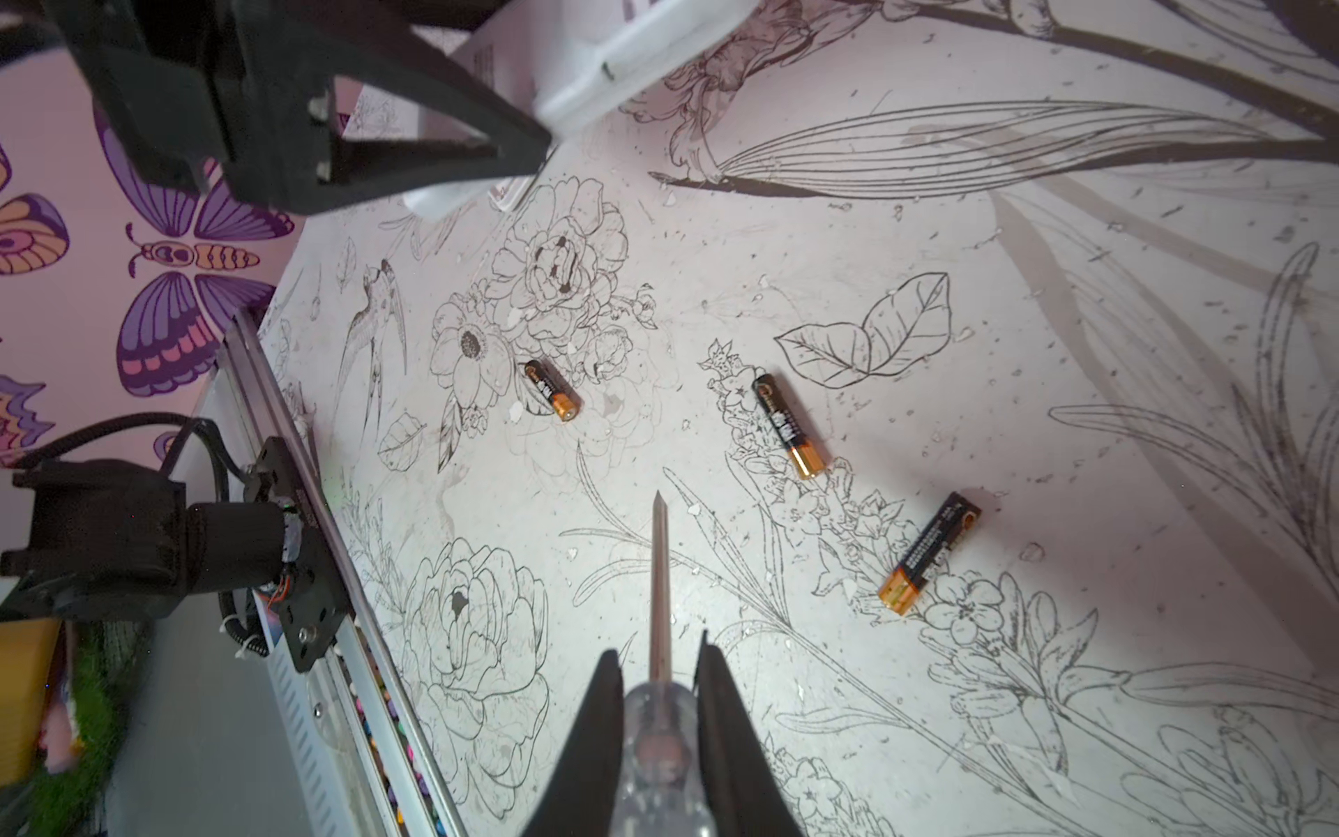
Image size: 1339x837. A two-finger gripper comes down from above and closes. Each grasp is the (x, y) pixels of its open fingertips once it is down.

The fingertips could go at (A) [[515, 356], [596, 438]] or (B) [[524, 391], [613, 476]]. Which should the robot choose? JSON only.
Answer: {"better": "A", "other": "slips"}

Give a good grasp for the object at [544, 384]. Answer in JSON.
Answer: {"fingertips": [[540, 412], [569, 367]]}

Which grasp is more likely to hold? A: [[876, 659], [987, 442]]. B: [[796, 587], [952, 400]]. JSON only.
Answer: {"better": "A", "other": "misses"}

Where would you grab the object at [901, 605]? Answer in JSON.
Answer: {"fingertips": [[870, 639], [985, 457]]}

